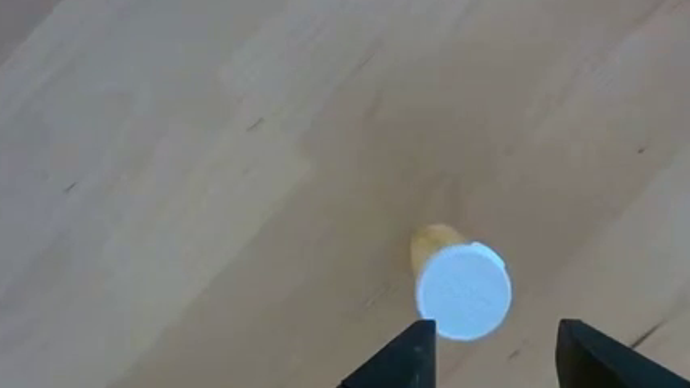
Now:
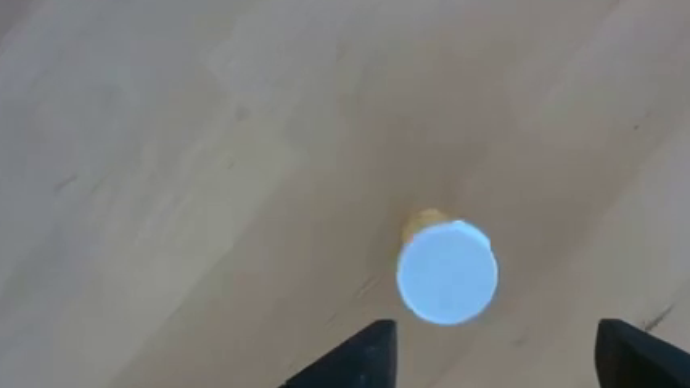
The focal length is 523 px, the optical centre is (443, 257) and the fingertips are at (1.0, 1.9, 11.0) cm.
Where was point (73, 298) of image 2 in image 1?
[77, 299]
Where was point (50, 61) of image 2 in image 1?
[63, 66]
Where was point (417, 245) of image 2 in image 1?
[436, 265]
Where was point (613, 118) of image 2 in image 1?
[615, 144]
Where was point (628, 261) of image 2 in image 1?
[623, 278]
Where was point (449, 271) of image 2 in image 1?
[467, 290]
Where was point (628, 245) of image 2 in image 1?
[624, 263]
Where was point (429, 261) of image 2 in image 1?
[448, 280]
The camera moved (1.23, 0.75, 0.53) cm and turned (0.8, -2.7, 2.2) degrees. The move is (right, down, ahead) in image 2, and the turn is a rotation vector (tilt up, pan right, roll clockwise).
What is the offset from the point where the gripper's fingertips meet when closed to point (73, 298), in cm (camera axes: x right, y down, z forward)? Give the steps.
In image 1: (77, 299)
Lens distortion: small
Without the rotation = (77, 299) rotated by (-0.8, 2.7, -2.2) degrees = (114, 318)
Shift in x = 114 - 73 = 41 px
Pixels from centre = 114 - 443 = -329 px
Depth = (focal length * move right - pixels from centre * move ahead) / shift = (523 * 1.23 - (-329) * 0.53) / 41 = (643.29 - (-174.37)) / 41 = 817.66 / 41 = 19.9 cm
Right of the camera: about -14.3 cm
Down from the camera: about 1.6 cm
Offset = (right, down, depth) - fingertips = (-14.3, 1.6, 19.9) - (1.0, 1.9, 11.0) = (-15.3, -0.3, 8.9) cm
If I closed now, would that point be between the fingertips? no
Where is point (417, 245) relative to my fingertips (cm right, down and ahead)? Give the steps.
In image 1: (436, 265)
Lens distortion: small
Without the rotation = (436, 265) rotated by (-0.8, 2.7, -2.2) degrees = (461, 272)
Shift in x = 461 - 417 = 44 px
Pixels from centre = 461 - 443 = 18 px
Depth = (focal length * move right - pixels from centre * move ahead) / shift = (523 * 1.23 - 18 * 0.53) / 44 = (643.29 - 9.54) / 44 = 633.75 / 44 = 14.4 cm
Right of the camera = (x - centre x) * depth / focal length = (417 - 443) * 14.4 / 523 = -0.7 cm
Down from the camera = (y - centre y) * depth / focal length = (245 - 257) * 14.4 / 523 = -0.3 cm
Offset = (right, down, depth) - fingertips = (-0.7, -0.3, 14.4) - (1.0, 1.9, 11.0) = (-1.7, -2.2, 3.4) cm
If I closed now, would that point be between the fingertips? no
